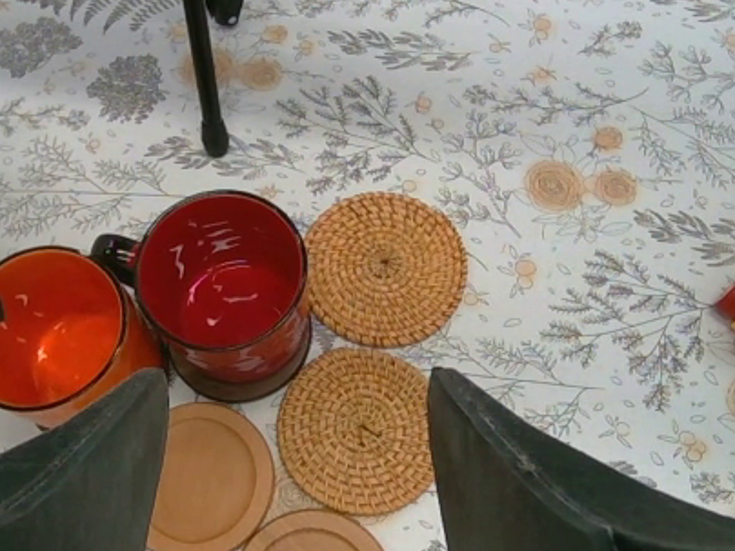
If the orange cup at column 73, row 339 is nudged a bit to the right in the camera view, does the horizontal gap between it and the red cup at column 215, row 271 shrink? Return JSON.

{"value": "yes"}

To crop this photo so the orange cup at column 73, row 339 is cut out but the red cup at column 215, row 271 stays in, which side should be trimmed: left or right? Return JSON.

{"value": "left"}

